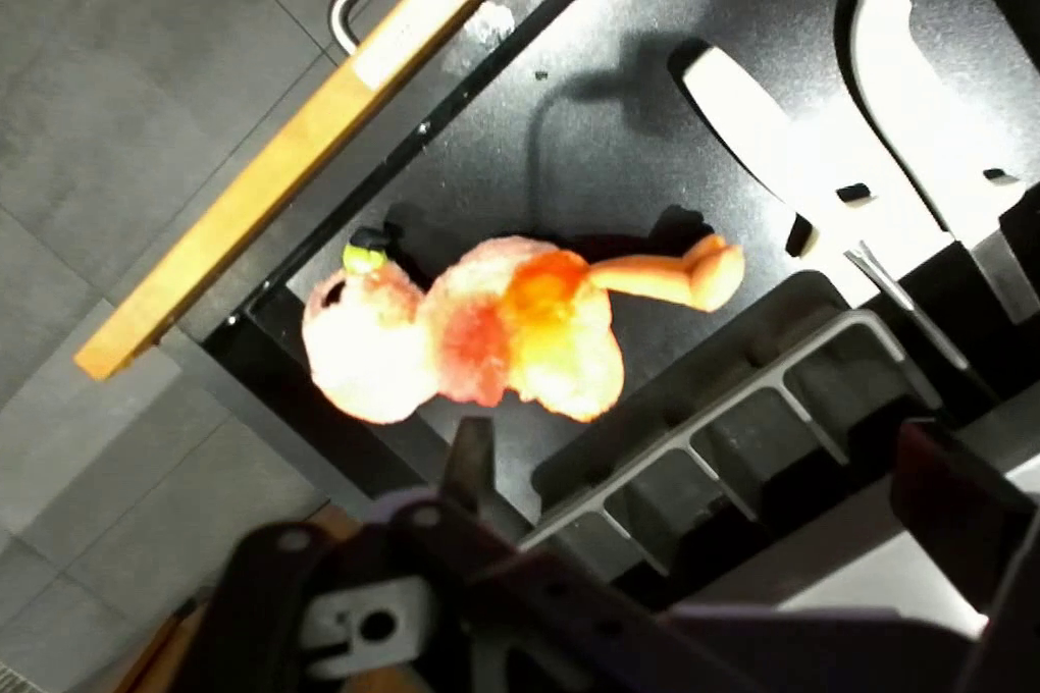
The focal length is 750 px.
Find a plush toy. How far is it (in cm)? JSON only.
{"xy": [506, 329], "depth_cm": 37.5}
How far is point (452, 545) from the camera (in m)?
0.107
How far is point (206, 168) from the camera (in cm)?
124.7
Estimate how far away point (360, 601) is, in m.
0.109
